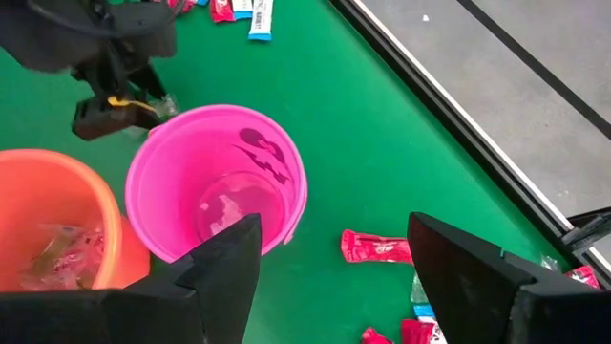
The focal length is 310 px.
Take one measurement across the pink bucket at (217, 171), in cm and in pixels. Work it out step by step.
True size ~ 14.7 cm
Edges: (126, 189), (304, 174)
Apparent size = sqrt((304 - 126)**2 + (189 - 174)**2) = 179 px
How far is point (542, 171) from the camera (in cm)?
138.1
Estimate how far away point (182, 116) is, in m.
0.28
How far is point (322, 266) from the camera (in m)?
0.35
